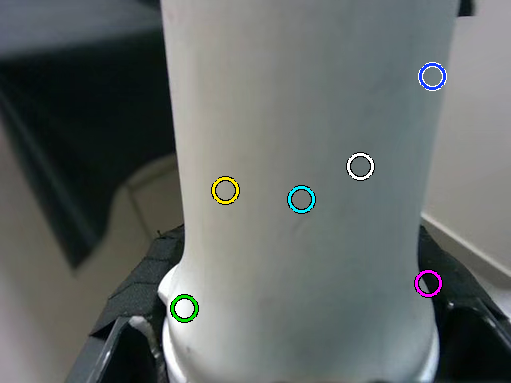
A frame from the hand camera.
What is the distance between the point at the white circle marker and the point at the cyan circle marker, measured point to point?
1.1 centimetres
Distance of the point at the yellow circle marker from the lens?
5.7 centimetres
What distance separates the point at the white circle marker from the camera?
5.2 centimetres
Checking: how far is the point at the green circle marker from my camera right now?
6.0 centimetres
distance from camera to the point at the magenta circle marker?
6.8 centimetres
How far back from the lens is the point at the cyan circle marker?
5.4 centimetres
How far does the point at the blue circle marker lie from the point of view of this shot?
5.1 centimetres
